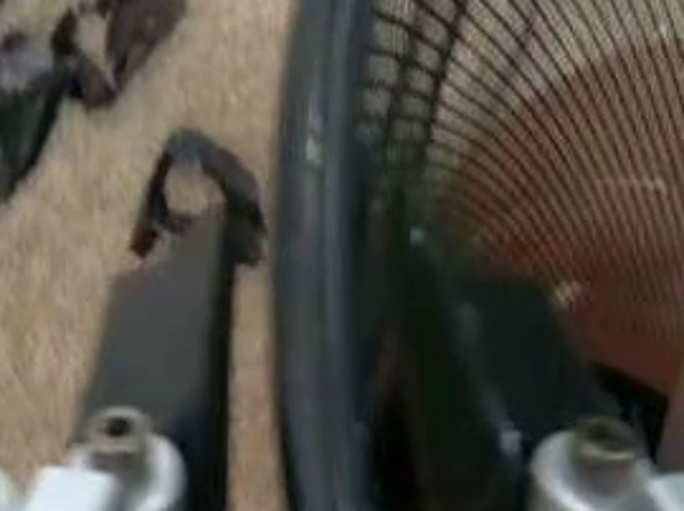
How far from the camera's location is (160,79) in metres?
0.403

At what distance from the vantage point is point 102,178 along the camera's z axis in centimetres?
37.8

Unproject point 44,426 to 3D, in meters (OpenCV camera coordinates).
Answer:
(-0.124, 0.054, 0.330)

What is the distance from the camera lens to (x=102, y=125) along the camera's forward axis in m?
0.389

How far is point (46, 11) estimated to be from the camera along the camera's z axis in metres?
0.406

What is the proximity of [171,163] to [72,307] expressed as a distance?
0.226 feet

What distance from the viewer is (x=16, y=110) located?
0.380 meters

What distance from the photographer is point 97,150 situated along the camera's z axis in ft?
1.255

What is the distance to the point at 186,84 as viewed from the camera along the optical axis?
0.404 metres

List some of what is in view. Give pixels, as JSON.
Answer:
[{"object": "trash bin", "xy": [333, 289]}]

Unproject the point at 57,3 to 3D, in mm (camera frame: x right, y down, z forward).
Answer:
(-146, -96, 409)

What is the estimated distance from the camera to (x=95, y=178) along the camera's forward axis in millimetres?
377
